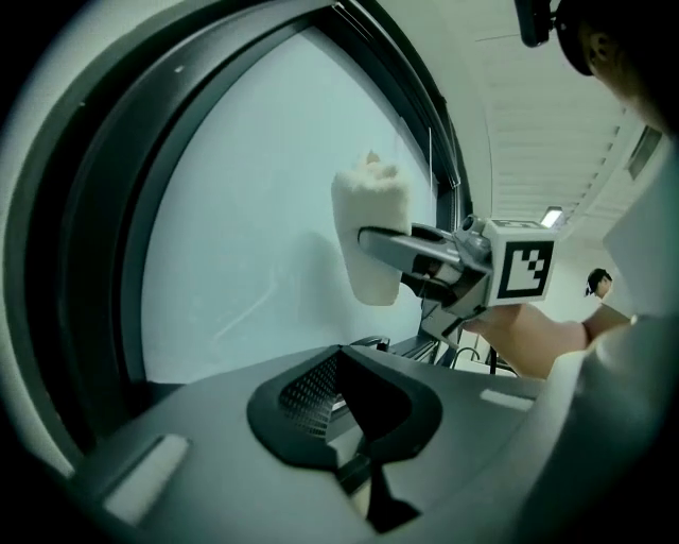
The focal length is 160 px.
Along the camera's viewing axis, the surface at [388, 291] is 20 cm out.
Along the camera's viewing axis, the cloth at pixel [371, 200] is 12 cm out.
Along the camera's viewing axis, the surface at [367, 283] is 20 cm out.
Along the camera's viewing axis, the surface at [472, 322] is 15 cm out.
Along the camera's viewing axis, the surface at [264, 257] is 19 cm out.
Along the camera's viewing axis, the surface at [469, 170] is 148 cm out.
